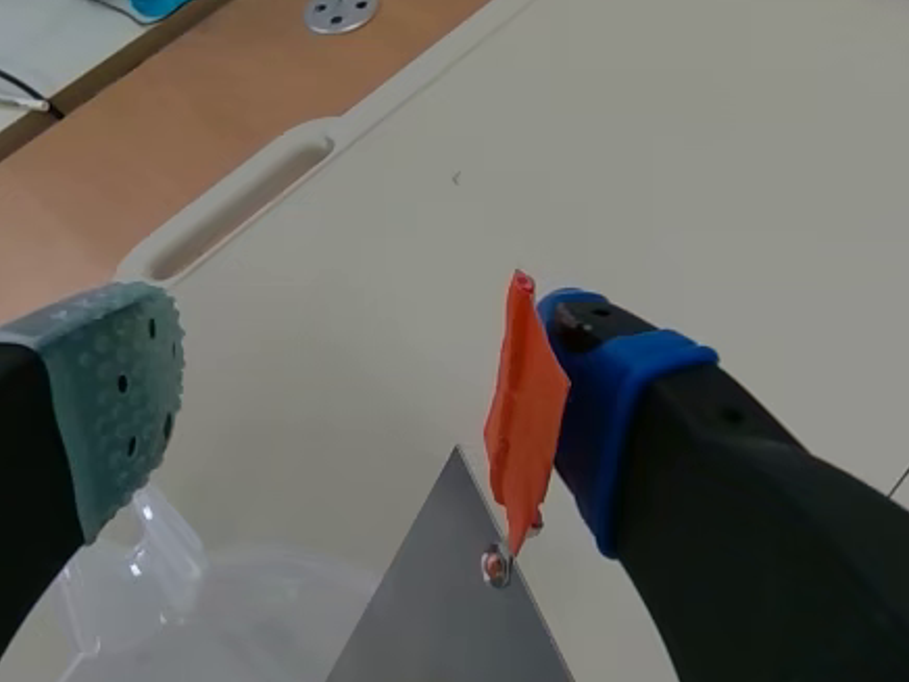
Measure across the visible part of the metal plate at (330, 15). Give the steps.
Real span ~ 7.3 cm
Edges: (305, 20), (375, 0)
Span in the image = sqrt((375 - 305)**2 + (20 - 0)**2) = 73 px
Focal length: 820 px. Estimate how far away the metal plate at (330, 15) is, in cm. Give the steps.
Distance = focal length * real span / span in the image = 820 * 7.3 / 73 = 82.0 cm
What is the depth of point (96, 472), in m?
0.119
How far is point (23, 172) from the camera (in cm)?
76.2
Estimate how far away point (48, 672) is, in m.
0.268
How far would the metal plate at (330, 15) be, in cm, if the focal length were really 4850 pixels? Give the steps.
Distance = focal length * real span / span in the image = 4850 * 7.3 / 73 = 485.0 cm
